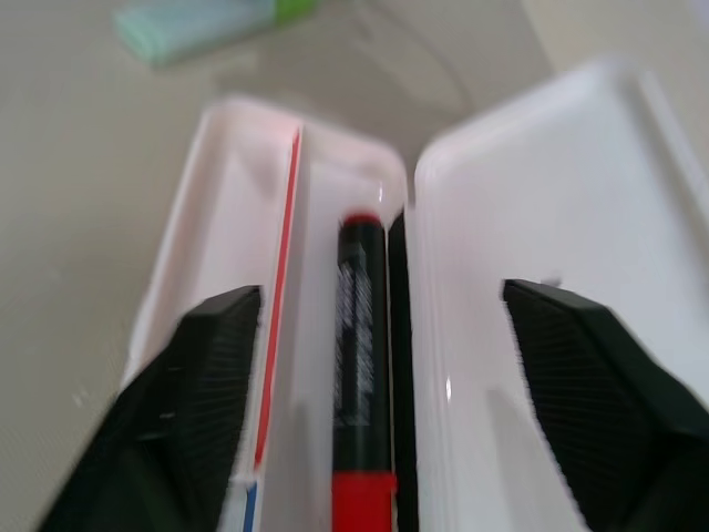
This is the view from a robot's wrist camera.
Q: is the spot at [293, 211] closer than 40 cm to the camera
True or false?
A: True.
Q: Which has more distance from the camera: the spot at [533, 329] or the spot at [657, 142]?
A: spot at [657, 142]
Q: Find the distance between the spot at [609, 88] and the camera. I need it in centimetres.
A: 15.6
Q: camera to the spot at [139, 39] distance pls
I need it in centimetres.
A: 19.8
